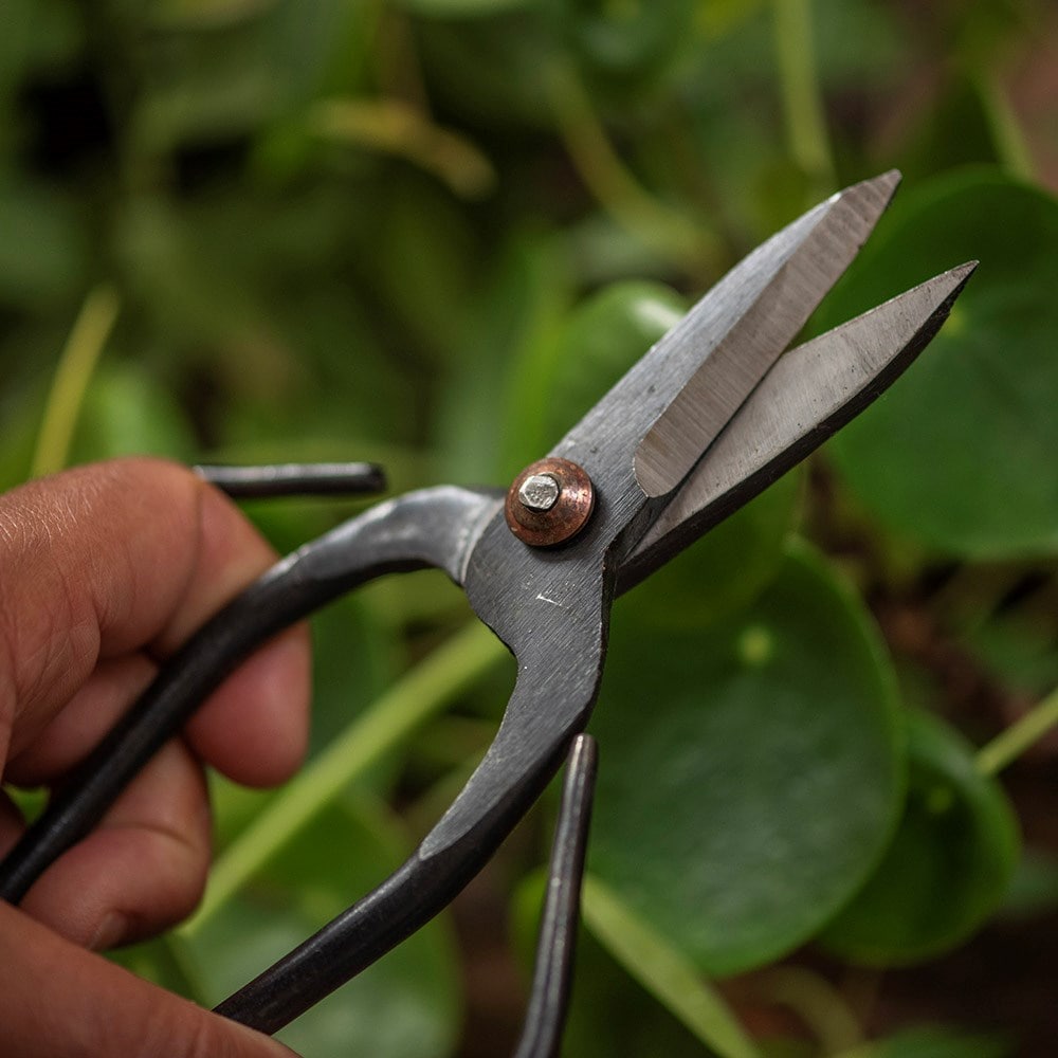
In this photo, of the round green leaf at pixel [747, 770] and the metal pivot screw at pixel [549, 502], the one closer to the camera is the metal pivot screw.
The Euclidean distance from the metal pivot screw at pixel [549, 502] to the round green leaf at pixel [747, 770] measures 6.0 cm.
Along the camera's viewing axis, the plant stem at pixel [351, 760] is 28.0 cm out.
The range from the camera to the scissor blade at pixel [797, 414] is 20.8 cm.
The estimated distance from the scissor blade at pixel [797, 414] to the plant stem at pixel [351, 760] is 10.8 cm.
